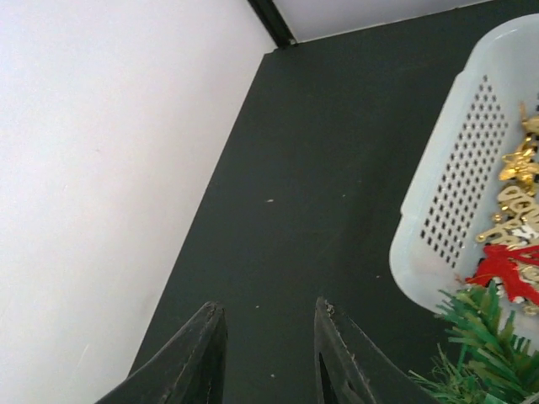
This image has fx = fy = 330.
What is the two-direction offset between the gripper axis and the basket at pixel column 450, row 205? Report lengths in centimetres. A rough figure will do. You'd move 16 cm to the right and 6 cm down.
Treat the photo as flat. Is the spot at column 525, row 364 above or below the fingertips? In the photo, the spot at column 525, row 364 is below the fingertips.
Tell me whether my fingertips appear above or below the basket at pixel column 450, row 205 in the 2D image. The fingertips appear below the basket at pixel column 450, row 205 in the 2D image.
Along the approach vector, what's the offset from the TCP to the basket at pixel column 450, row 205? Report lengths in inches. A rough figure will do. 8 in more.
